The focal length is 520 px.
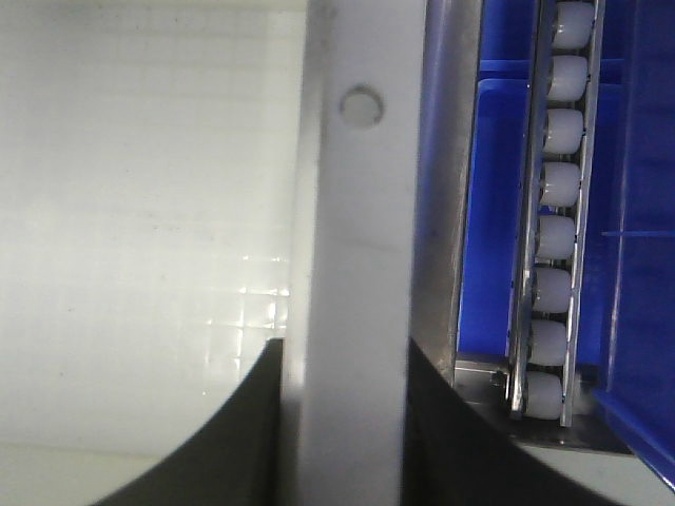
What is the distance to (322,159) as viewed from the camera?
77mm

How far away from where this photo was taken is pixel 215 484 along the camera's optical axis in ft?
0.216

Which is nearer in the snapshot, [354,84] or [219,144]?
[354,84]

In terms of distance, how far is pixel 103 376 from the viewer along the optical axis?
30.3cm

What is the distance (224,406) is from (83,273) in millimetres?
250

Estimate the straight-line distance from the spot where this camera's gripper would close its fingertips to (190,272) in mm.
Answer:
200

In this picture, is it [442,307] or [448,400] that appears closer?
[448,400]

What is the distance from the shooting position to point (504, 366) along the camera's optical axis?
1.245ft

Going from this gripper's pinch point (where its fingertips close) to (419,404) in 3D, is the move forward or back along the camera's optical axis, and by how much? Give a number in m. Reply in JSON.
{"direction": "back", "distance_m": 0.035}

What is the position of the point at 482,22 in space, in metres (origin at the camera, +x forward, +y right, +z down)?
(0.336, 0.092, -0.136)

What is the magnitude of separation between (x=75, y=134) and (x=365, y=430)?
292 mm

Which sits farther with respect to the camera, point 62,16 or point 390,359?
point 62,16

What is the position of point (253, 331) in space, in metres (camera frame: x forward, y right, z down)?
(0.299, -0.048, 0.055)

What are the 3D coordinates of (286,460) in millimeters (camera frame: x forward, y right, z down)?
(76, -7, 32)

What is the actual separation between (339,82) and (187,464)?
2.23 inches

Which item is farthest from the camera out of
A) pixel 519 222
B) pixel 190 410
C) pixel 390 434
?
pixel 519 222

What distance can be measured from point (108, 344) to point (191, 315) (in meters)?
0.051

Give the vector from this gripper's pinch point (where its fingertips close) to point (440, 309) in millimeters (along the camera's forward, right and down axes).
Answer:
(202, 63, 15)

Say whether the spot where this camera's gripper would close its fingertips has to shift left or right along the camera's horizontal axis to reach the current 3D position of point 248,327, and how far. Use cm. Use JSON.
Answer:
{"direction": "left", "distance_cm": 5.1}

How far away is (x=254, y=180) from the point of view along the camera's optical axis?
0.301 m

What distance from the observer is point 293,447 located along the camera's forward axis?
75 mm

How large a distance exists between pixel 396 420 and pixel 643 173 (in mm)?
309

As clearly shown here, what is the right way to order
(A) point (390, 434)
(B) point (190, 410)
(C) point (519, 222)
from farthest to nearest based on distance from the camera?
(C) point (519, 222) > (B) point (190, 410) > (A) point (390, 434)

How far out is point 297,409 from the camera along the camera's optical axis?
2.96 inches

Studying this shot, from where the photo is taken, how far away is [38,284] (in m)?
0.307

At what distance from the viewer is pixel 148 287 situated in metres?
0.303
